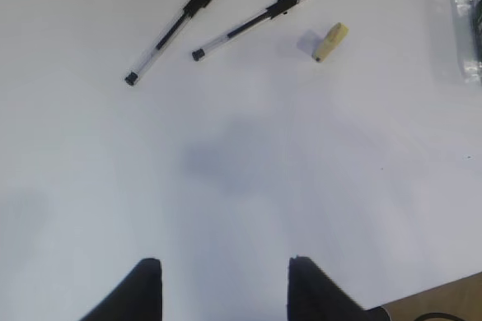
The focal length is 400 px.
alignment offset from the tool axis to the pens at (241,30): right 1.6 cm / up 6.7 cm
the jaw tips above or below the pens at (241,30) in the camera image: below
